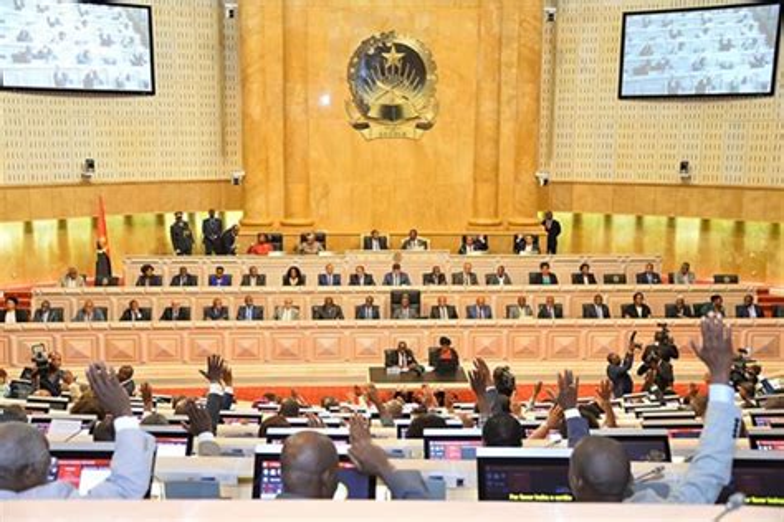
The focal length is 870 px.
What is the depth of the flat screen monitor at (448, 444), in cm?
452.0
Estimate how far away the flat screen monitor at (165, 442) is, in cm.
448.8
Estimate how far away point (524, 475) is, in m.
3.270
